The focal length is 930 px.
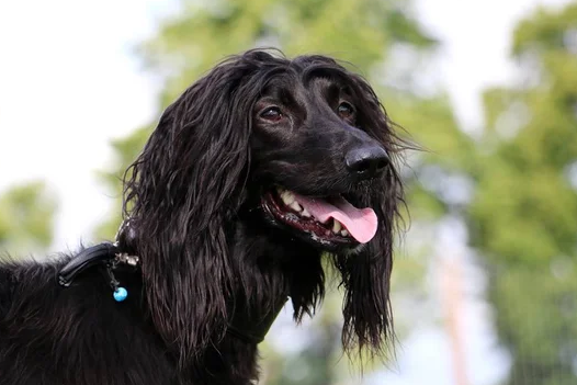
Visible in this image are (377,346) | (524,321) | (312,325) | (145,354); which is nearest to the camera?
(145,354)

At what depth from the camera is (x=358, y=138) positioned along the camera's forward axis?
358 centimetres

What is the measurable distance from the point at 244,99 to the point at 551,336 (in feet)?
41.1

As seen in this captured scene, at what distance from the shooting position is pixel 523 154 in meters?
24.4

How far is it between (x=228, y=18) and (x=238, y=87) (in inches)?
707

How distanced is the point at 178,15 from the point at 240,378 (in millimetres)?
18307

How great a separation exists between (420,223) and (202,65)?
19.6 feet

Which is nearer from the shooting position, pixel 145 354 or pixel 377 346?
pixel 145 354

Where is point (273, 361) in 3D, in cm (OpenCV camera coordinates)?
(-30, 347, 1919)

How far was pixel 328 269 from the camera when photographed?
3.98 m

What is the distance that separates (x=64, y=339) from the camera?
324 centimetres

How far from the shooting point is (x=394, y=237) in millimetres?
4112

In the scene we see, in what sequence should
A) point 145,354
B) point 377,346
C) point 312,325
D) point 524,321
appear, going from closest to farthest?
point 145,354 < point 377,346 < point 524,321 < point 312,325

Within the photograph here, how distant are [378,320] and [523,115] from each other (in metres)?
22.8

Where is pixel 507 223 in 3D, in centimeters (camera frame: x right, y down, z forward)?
(530, 74, 2252)

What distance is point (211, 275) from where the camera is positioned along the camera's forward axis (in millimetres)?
3475

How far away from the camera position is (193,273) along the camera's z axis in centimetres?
346

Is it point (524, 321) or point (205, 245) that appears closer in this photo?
point (205, 245)

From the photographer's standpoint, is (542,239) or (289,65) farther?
(542,239)

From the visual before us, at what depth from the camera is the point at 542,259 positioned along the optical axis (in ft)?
72.8

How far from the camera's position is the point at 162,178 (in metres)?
3.59

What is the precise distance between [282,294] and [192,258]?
18.5 inches

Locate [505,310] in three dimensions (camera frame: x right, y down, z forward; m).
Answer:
(3.74, 2.05, 16.08)
